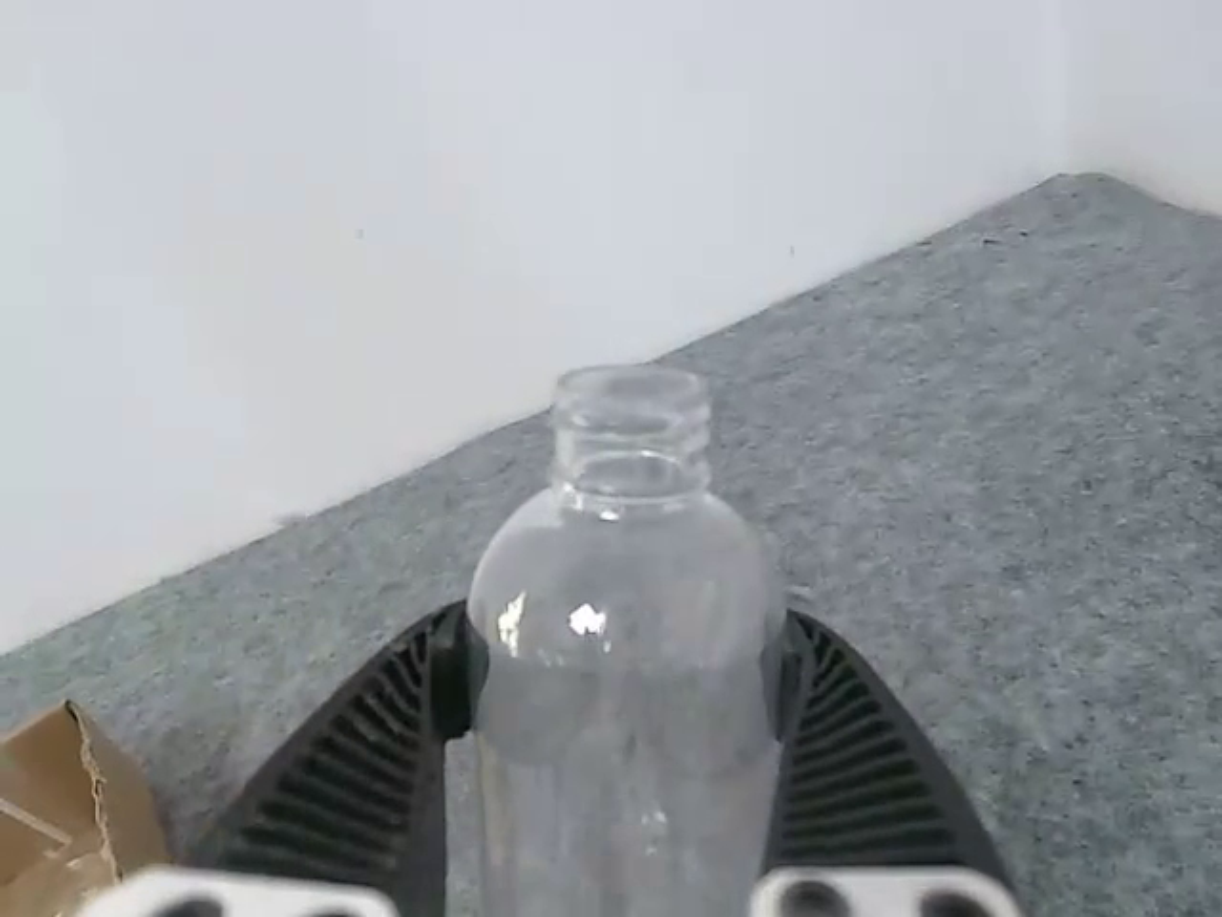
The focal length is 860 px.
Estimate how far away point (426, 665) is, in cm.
11.4
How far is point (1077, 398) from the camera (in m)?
0.388
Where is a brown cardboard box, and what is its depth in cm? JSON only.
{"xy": [79, 820], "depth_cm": 33.3}
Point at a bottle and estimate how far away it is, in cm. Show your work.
Location: (625, 606)
Endpoints: (474, 641), (778, 641)
Span in the image = 778 - 474 = 304 px
True span ≈ 4.2 cm
Depth = focal length · true span / span in the image = 860 · 4.2 / 304 = 11.9 cm
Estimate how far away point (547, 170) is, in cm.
45.7
